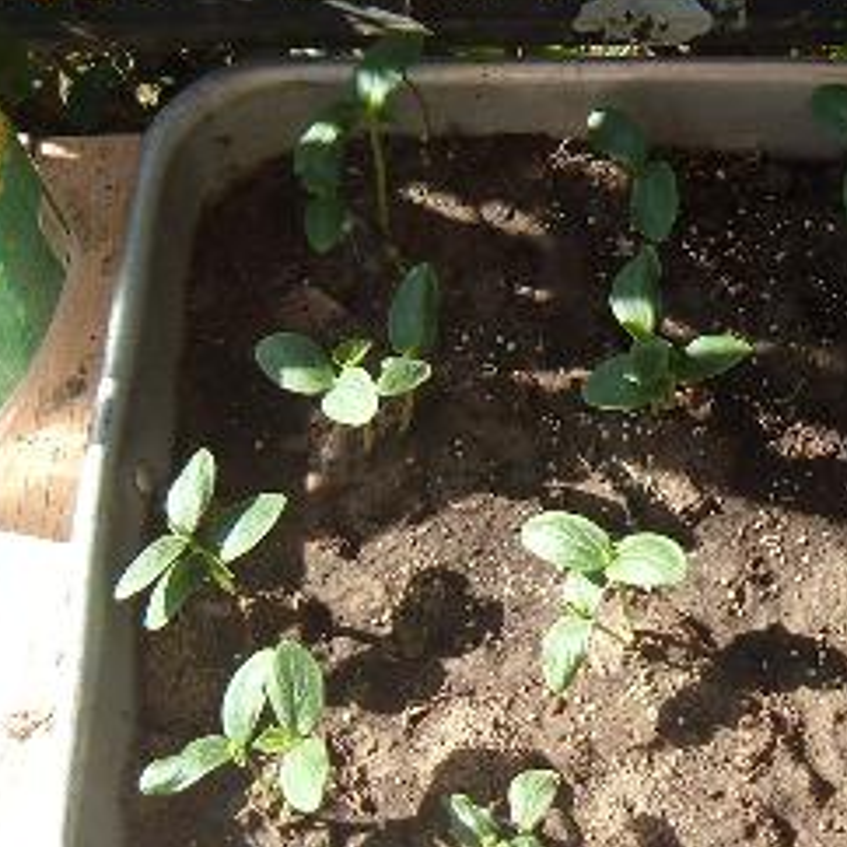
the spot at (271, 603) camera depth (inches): 37.9
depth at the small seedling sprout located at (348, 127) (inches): 37.8
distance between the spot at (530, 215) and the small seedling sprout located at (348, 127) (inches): 3.1
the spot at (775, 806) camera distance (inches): 37.0
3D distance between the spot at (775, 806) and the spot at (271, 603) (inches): 6.9
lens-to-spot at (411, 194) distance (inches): 40.0
